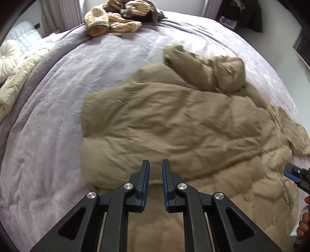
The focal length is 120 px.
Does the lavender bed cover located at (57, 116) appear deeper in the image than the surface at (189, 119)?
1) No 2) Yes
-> 2) Yes
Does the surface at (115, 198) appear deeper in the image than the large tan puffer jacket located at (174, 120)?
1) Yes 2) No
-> 2) No
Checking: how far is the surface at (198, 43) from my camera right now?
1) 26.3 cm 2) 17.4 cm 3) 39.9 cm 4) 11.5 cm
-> 3) 39.9 cm
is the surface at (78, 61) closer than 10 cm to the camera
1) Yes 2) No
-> 2) No
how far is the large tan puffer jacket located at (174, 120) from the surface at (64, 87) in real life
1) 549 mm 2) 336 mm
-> 2) 336 mm
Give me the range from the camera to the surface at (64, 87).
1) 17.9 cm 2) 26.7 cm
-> 2) 26.7 cm
